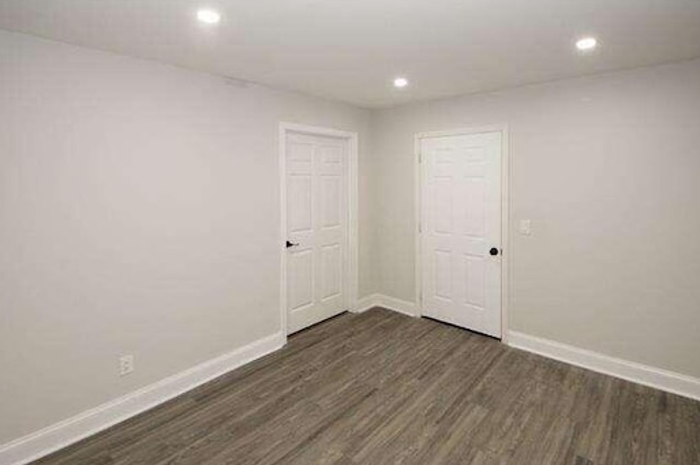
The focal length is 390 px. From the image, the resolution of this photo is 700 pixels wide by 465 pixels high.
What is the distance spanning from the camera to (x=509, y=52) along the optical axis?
261cm

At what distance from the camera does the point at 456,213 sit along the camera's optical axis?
409 cm

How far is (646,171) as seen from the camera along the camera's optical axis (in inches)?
112

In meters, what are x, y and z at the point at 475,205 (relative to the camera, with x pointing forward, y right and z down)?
(3.92, 1.30, -0.28)

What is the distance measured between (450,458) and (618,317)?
194cm

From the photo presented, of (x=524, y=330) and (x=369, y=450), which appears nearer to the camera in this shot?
(x=369, y=450)

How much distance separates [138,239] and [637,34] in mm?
3495

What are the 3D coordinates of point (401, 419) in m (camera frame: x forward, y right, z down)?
(2.60, 0.36, 1.28)

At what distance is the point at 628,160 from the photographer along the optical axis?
2923mm

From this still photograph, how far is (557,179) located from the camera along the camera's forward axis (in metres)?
3.32

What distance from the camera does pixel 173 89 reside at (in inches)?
120

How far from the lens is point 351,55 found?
9.01ft

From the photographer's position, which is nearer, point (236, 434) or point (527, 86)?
point (236, 434)

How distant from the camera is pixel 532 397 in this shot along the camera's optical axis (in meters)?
2.77

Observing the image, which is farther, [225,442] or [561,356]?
[561,356]

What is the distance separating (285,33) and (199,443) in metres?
2.56

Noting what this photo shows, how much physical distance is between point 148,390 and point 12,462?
0.76m

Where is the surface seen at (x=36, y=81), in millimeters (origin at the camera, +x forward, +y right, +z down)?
(2464, -1791, -866)

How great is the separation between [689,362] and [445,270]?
224 cm

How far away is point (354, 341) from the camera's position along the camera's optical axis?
3.92 meters

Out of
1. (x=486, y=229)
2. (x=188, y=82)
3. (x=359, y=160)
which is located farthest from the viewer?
(x=359, y=160)

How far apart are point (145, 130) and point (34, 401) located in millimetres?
1841

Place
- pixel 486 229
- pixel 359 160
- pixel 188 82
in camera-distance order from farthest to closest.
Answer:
pixel 359 160 > pixel 486 229 > pixel 188 82
